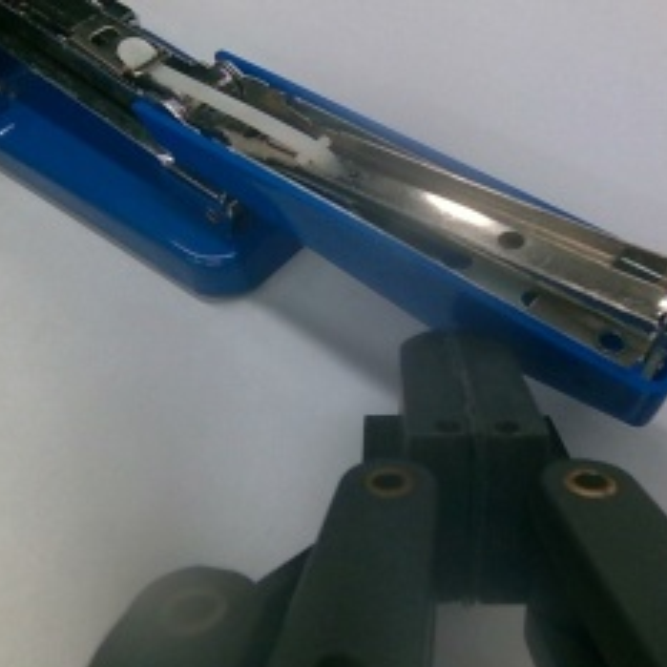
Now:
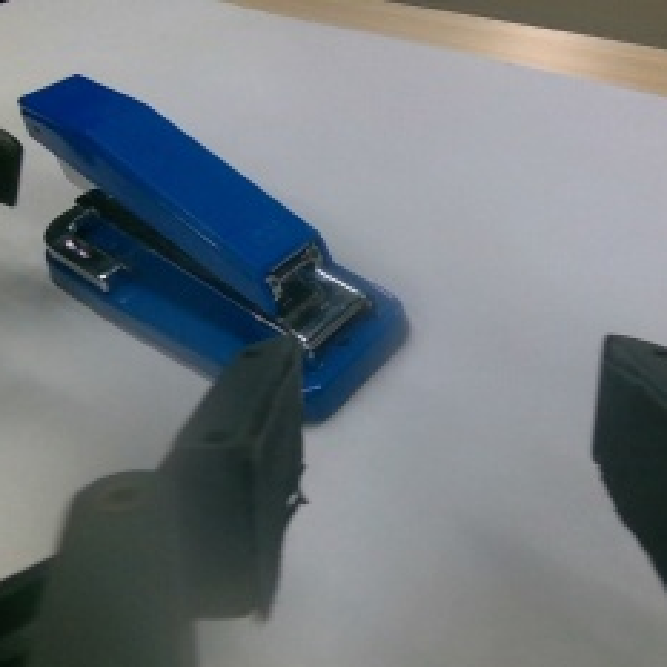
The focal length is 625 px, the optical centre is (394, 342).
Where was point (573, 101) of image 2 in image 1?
out of view
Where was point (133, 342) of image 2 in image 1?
[12, 186]
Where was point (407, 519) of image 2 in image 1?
[339, 415]
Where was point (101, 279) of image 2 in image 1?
out of view
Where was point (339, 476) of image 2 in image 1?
[259, 361]
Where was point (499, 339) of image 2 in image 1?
hidden
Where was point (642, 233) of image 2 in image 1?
[636, 99]
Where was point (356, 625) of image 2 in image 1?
[270, 536]
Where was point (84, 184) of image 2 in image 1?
out of view
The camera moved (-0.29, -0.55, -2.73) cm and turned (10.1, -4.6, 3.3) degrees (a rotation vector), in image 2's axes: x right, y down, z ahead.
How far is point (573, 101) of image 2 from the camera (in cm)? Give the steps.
Match in image 1: out of view, so can't triangulate
Depth ≈ 27.7 cm
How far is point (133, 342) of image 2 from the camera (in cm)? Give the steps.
Match in image 1: (12, 186)
Lens distortion: small
Without the rotation = (12, 186) rotated by (-10.1, 4.6, -3.3) degrees = (81, 323)
Shift in x = 81 - 133 = -52 px
Pixels from centre = 81 - 394 = -313 px
Depth = (focal length * move right - pixels from centre * move ahead) / shift = (625 * (-0.29) - (-313) * (-2.73)) / (-52) = (-181.25 - 854.49) / (-52) = -1035.74 / (-52) = 19.9 cm
